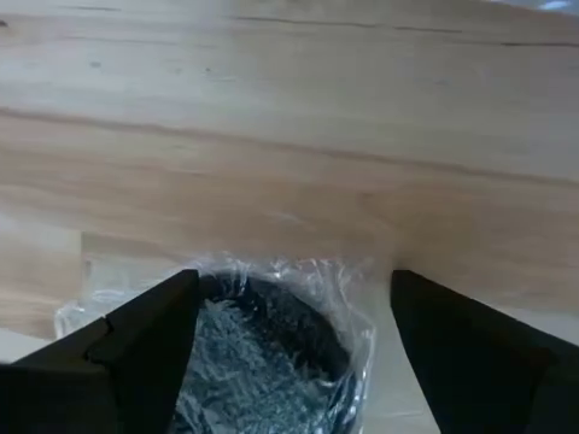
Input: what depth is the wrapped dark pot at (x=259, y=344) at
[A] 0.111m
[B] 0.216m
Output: A
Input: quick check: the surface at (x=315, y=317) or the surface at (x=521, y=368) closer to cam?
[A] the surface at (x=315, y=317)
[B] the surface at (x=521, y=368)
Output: B
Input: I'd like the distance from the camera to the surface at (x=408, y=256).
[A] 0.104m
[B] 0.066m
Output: A
